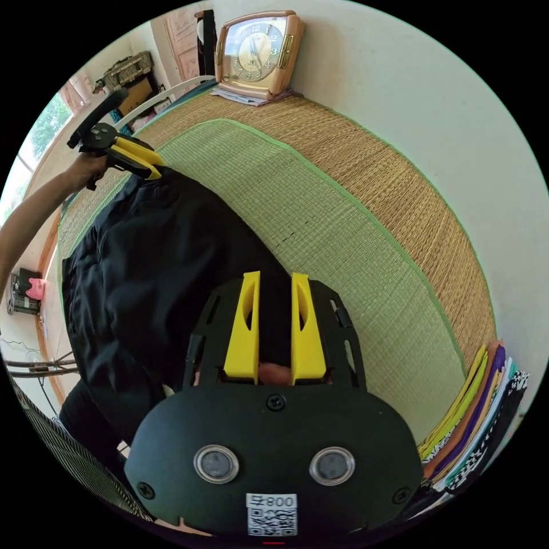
Prompt: Camera-to-point (349,151) range? Tell me briefly.
Response: Estimated at 11.3 inches.

Prompt: What is the Euclidean distance between point (366,200) and point (287,187)? Tell me briefly.
Response: Looks like 6.2 inches.

Prompt: What's the z-distance of point (135,250) from the camera? Tell me briefly.
Response: About 8.8 inches from the camera.

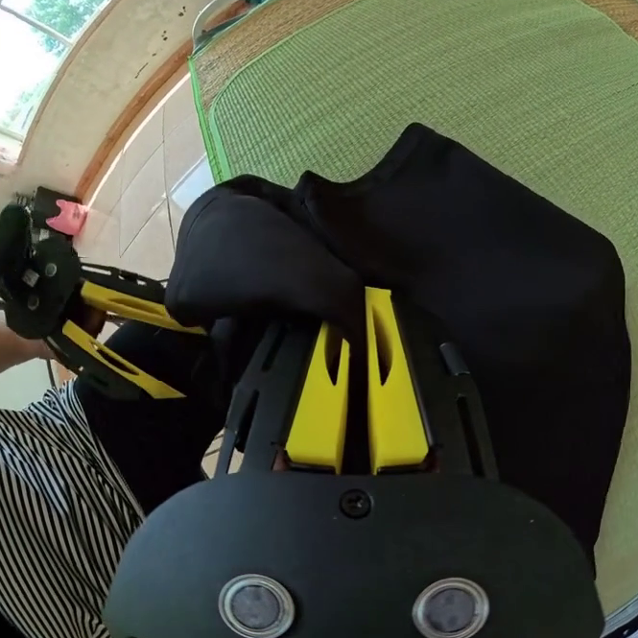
Prompt: Camera-to-point (355,522) range? Tell me briefly.
Response: Estimated at 1.7 inches.

Prompt: What is the Euclidean distance between point (343,532) and point (409,508)? Tell me briefly.
Response: Looks like 0.5 inches.

Prompt: What's the z-distance of point (343,532) from the camera? Tell me briefly.
Response: About 1.7 inches from the camera.

